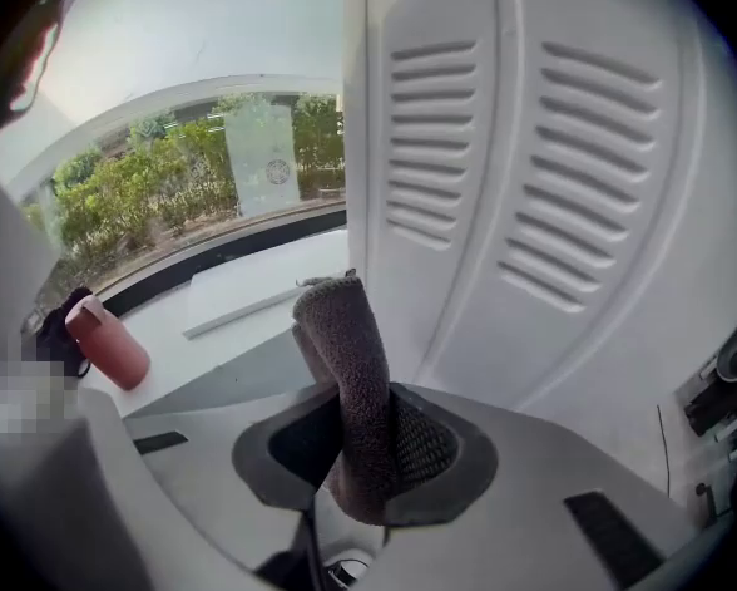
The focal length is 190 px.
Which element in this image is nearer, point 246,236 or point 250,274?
point 250,274

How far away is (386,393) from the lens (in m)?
0.091

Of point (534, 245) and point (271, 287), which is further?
point (271, 287)

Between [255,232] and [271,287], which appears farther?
[255,232]

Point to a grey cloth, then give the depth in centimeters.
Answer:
(351, 384), 8.7 centimeters

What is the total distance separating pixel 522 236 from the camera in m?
0.074

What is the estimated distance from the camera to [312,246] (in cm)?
44.0

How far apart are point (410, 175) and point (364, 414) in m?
0.138

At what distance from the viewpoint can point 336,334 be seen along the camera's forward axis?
91 mm

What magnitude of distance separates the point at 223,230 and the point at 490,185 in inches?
23.58

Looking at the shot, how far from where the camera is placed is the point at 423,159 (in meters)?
0.093

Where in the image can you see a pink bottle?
(102, 341)

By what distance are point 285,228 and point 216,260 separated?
0.189m

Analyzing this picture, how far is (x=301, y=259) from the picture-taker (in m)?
0.393

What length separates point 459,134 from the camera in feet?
0.240

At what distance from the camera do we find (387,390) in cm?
9.1

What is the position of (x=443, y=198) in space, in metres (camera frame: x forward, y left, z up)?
(0.096, -0.042, 0.054)

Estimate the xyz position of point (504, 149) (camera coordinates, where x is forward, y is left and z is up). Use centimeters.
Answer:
(6.3, -6.2, 6.6)

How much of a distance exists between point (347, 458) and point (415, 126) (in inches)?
7.57
